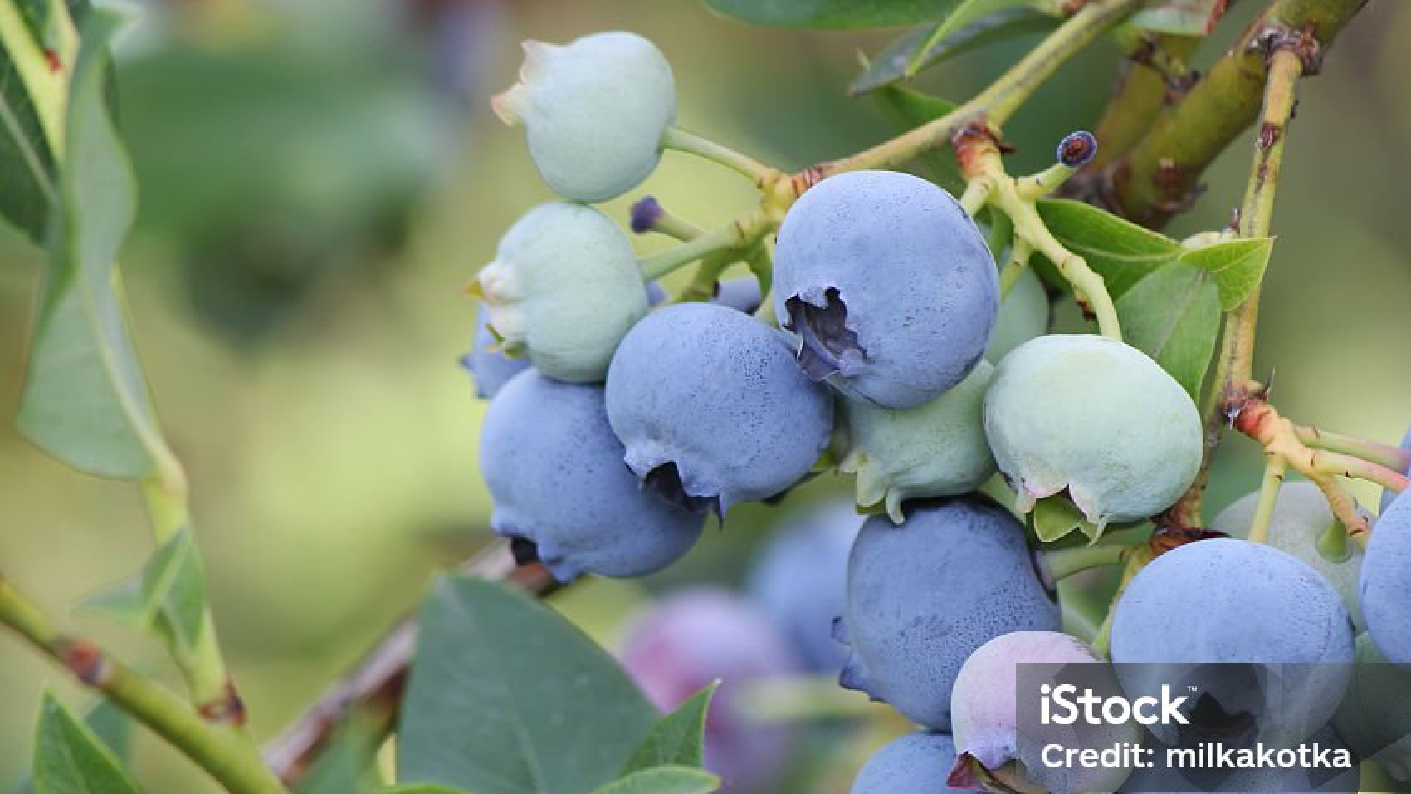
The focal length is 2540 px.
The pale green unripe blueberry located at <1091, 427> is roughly 1.3 centimeters across.
